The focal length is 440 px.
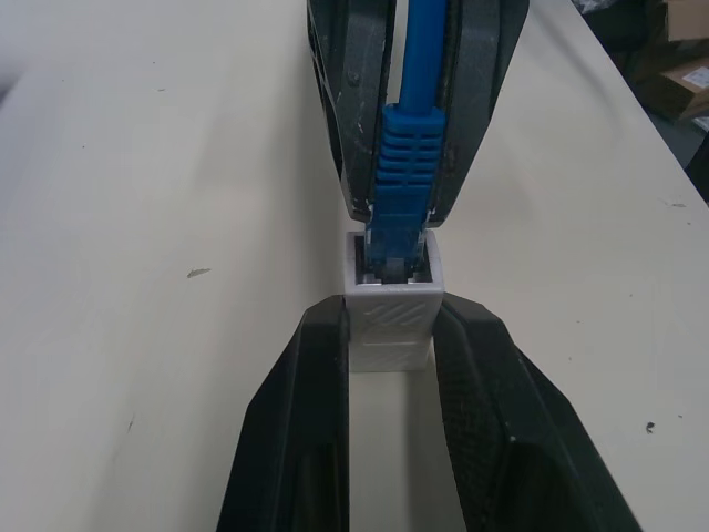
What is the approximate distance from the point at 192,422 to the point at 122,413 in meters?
0.018

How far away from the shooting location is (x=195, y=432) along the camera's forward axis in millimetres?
101

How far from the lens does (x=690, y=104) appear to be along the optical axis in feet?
3.145

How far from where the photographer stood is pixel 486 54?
0.069 meters

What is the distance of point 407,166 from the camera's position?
7.3cm

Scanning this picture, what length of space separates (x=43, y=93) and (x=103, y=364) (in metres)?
0.149

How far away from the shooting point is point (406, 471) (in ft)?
0.311

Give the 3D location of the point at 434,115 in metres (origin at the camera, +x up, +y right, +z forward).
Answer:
(0.025, 0.013, 0.070)

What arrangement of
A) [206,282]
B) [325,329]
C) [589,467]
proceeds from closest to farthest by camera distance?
[589,467] → [325,329] → [206,282]

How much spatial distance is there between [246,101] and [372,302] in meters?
0.133

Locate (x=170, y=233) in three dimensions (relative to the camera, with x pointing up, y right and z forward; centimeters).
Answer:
(1.1, -5.9, 13.9)

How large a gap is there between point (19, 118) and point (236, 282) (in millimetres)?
136

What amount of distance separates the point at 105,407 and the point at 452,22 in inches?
4.38

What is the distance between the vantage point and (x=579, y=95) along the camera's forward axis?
18.9 centimetres

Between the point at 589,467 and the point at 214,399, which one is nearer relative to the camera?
the point at 589,467

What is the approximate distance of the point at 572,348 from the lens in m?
0.113

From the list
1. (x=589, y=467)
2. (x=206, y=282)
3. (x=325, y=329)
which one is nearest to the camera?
(x=589, y=467)

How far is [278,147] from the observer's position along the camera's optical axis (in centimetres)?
16.5

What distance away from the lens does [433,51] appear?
0.067 meters

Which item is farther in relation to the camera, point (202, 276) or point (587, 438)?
point (202, 276)

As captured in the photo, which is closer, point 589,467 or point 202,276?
point 589,467

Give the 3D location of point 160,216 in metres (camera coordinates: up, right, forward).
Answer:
(0.017, -0.064, 0.144)
